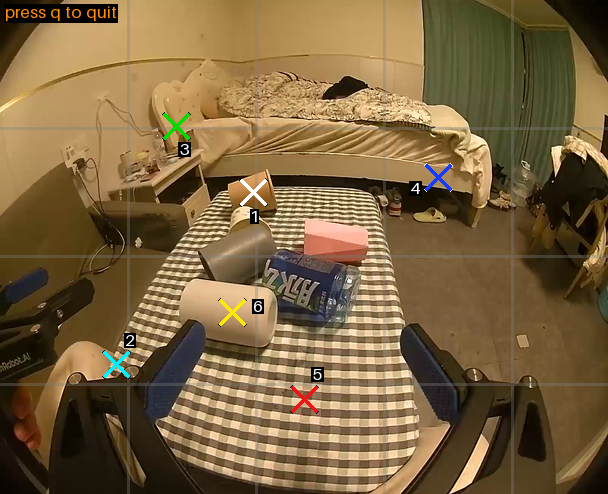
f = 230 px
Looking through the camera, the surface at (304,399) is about 0.214 m away.
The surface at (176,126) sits 1.212 m from the camera.
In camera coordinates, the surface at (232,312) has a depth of 0.231 m.
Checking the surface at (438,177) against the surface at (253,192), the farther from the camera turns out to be the surface at (438,177).
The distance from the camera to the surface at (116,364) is 0.223 m.
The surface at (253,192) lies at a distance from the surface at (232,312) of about 0.278 m.
